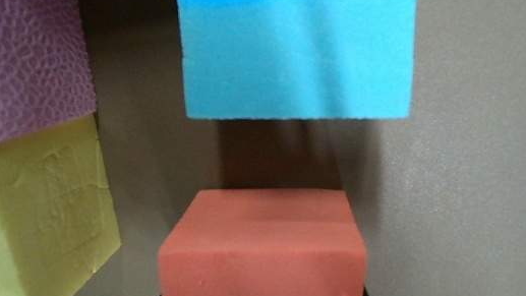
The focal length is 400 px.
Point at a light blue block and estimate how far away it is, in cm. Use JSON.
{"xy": [296, 6], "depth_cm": 9.3}
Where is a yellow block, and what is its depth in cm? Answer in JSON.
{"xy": [32, 230], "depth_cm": 12.4}
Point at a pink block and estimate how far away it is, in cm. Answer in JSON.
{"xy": [21, 38], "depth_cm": 12.0}
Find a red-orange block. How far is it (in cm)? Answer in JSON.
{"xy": [261, 286], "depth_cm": 11.6}
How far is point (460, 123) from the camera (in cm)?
15.6
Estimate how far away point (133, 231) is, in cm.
17.9
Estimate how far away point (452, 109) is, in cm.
15.5
